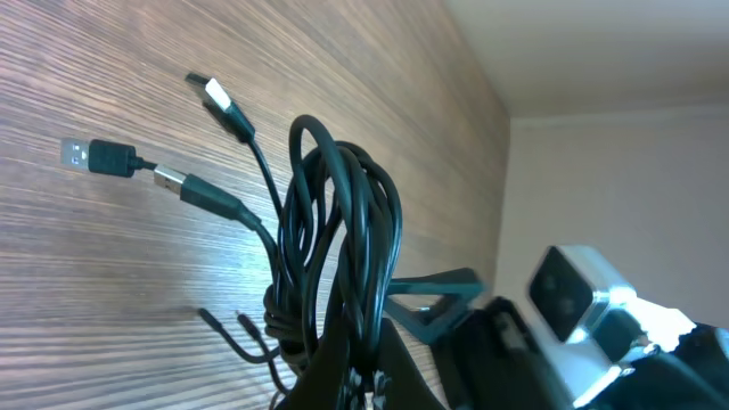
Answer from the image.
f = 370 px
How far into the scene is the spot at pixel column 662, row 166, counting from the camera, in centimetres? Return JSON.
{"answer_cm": 80}

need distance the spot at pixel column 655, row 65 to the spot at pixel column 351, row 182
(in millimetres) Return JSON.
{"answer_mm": 851}

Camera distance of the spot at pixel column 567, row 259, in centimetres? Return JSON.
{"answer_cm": 20}

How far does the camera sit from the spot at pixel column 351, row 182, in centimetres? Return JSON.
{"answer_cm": 11}

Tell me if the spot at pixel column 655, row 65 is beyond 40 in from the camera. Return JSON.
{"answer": false}

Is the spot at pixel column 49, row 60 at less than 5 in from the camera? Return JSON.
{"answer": false}

